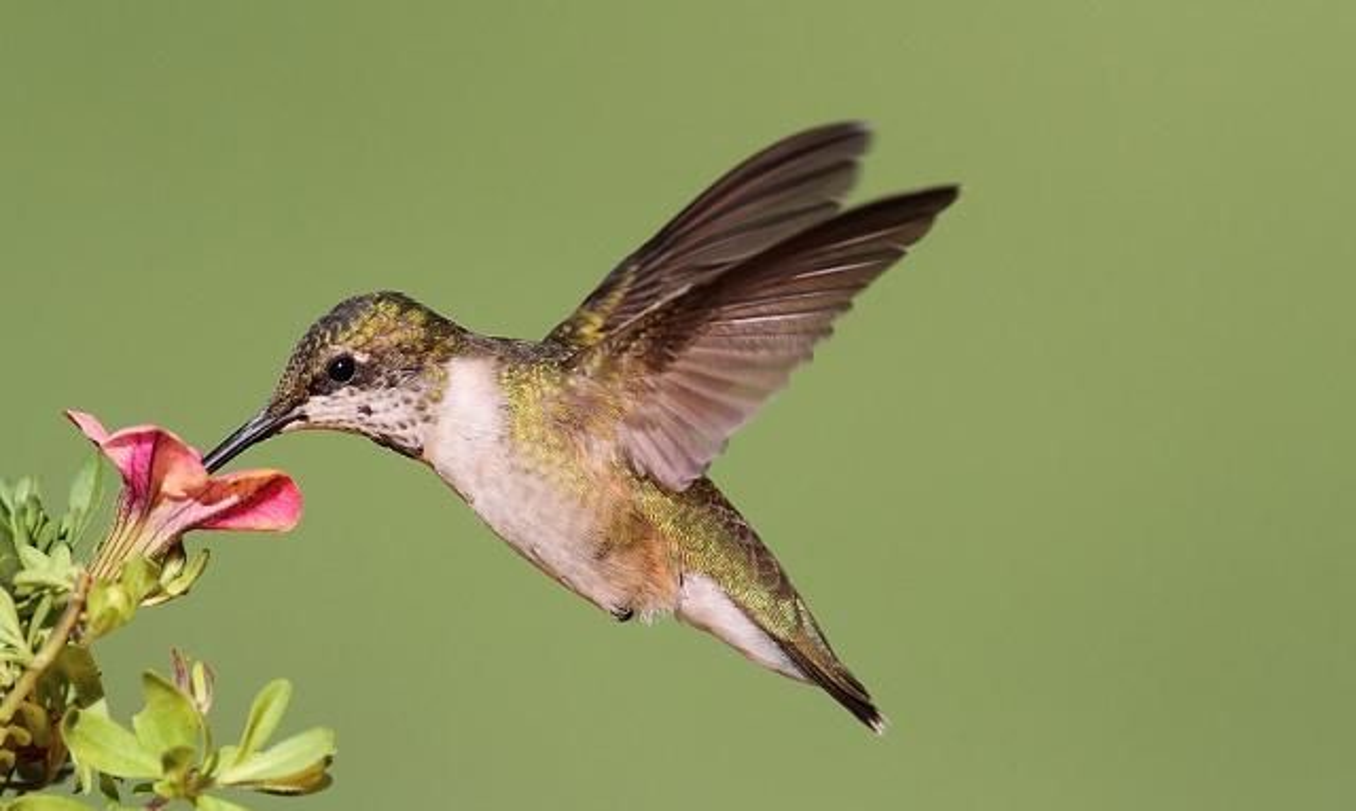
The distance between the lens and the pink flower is 29 cm.
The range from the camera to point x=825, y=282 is 36 cm.
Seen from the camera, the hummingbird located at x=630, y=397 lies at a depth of 39 cm.
